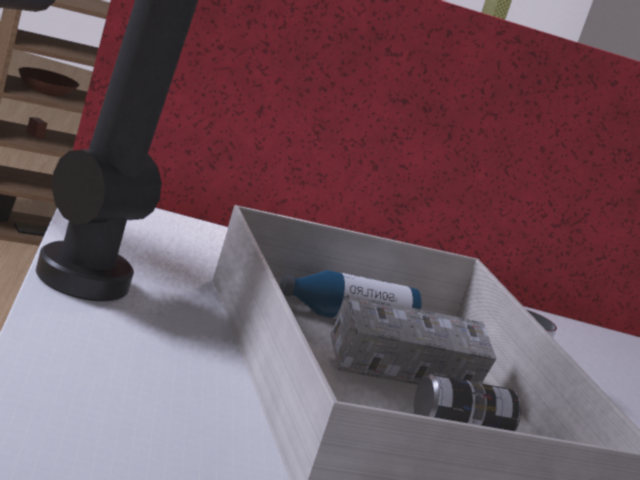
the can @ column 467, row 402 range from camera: 1.47 m
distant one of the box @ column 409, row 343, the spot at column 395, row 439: The box @ column 409, row 343
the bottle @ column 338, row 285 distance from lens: 1.72 m
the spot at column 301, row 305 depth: 1.76 m
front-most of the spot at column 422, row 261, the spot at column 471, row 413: The spot at column 471, row 413
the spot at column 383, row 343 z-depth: 1.56 m
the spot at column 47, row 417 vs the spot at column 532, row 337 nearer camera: The spot at column 47, row 417
